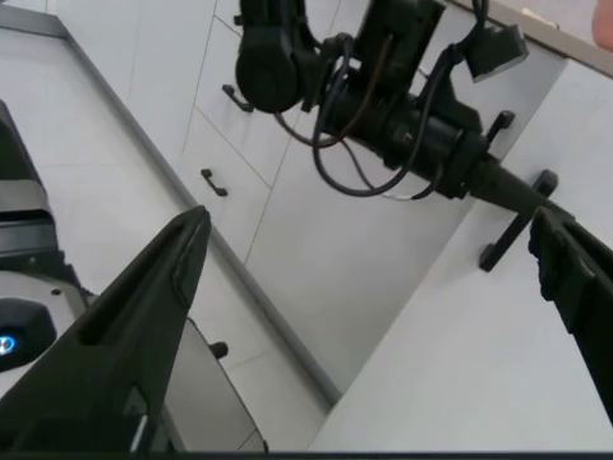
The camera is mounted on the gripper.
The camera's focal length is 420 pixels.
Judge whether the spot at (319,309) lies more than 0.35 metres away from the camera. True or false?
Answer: True
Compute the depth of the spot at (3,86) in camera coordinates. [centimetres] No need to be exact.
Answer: Along the camera's viewing axis, the spot at (3,86) is 142 centimetres out.
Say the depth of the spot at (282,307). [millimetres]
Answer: The range from the camera to the spot at (282,307) is 943 millimetres.
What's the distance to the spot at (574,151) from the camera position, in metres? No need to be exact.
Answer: The spot at (574,151) lies at roughly 0.43 metres from the camera.
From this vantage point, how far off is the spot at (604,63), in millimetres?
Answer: The spot at (604,63) has a depth from the camera of 397 millimetres.
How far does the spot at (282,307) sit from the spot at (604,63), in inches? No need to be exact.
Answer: The 3D distance between the spot at (604,63) and the spot at (282,307) comes to 29 inches.
